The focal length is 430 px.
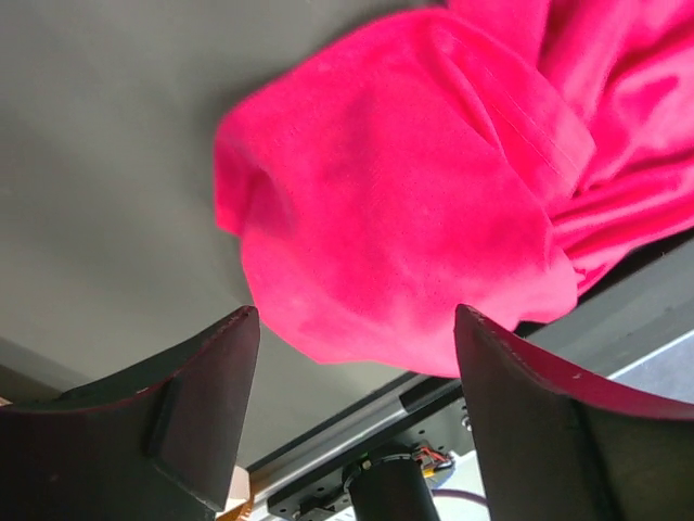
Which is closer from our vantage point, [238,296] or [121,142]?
[121,142]

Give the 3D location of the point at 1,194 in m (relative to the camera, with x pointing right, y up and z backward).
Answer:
(-0.134, 0.025, -0.160)

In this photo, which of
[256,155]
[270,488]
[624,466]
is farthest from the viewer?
[270,488]

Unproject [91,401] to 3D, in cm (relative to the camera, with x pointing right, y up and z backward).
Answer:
(-4.2, -2.3, -6.8)

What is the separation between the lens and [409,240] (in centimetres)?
16.2

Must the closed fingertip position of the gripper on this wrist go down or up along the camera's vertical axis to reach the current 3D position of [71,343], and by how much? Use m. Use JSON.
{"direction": "down", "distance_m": 0.022}

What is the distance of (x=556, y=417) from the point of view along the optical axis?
0.072 m

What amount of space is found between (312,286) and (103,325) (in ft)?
0.379

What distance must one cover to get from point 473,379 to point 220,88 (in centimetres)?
13.5

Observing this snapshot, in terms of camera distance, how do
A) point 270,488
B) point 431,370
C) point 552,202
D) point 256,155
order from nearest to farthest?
point 256,155
point 552,202
point 431,370
point 270,488

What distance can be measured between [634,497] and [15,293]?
0.753 ft

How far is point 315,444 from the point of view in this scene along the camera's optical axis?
1.099ft

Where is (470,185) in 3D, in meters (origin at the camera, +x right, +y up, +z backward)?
(0.046, 0.030, -0.164)

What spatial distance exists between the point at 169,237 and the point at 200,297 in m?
0.039

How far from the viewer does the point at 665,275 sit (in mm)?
307

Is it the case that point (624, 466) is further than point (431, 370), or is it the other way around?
point (431, 370)

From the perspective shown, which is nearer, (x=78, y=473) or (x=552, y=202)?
(x=78, y=473)

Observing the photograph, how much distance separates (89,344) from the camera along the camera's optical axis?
0.214m

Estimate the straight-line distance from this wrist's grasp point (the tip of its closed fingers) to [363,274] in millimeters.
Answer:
21

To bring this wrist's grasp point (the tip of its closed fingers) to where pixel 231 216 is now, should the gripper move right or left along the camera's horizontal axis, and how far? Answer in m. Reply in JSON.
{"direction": "left", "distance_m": 0.051}

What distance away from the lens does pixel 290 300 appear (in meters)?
0.197

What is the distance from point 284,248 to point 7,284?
12.6cm

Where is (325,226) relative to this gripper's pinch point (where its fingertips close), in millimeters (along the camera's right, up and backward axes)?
(-11, 32, -13)

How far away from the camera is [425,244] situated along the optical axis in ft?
0.534

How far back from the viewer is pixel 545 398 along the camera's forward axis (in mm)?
76

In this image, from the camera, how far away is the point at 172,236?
0.623 feet

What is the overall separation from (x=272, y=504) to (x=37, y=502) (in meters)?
0.354
